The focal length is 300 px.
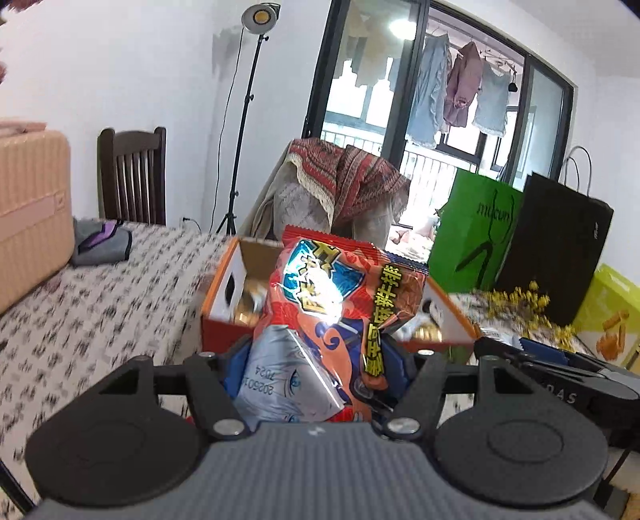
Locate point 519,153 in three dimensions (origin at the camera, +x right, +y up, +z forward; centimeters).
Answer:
(181.2, 101.8, 209.0)

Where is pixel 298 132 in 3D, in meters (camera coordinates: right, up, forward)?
(-0.127, 0.872, 1.810)

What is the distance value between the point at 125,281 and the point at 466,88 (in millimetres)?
3057

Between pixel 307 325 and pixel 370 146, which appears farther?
pixel 370 146

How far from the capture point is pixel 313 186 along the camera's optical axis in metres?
1.14

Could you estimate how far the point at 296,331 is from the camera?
13.8 cm

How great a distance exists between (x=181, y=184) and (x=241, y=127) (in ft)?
1.52

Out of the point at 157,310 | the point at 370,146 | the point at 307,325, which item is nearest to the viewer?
the point at 307,325

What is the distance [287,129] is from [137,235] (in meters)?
1.42

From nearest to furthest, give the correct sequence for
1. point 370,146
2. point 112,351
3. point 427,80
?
1. point 112,351
2. point 427,80
3. point 370,146

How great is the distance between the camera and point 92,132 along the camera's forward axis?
57.0 centimetres

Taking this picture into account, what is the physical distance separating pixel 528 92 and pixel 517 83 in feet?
2.54

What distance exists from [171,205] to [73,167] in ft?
2.69

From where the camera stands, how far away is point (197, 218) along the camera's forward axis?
1.78 m

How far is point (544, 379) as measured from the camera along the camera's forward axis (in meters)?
0.13

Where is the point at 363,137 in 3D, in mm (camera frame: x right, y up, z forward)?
(464, 1306, 2796)

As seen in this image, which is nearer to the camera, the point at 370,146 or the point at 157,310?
the point at 157,310

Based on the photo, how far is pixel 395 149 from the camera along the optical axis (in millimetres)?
1968

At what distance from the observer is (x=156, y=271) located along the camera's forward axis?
18.42 inches

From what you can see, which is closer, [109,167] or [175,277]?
[175,277]

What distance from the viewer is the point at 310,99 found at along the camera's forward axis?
5.787 ft

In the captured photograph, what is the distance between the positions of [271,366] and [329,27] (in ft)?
7.16

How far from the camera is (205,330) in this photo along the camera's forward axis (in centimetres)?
28.5
